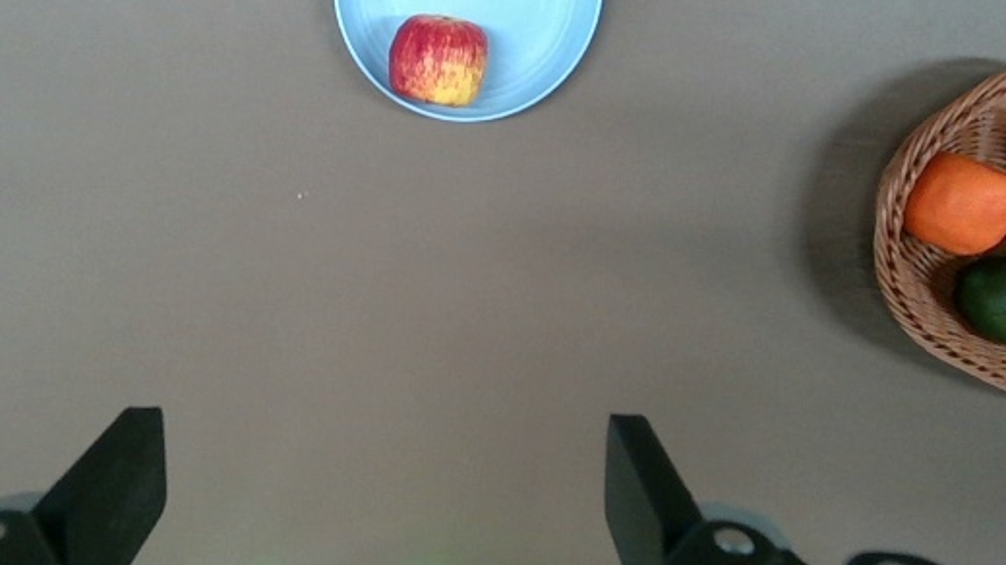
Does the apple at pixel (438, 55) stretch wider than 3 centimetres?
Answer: Yes.
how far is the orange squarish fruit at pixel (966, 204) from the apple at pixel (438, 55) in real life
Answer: Roughly 38.7 centimetres.
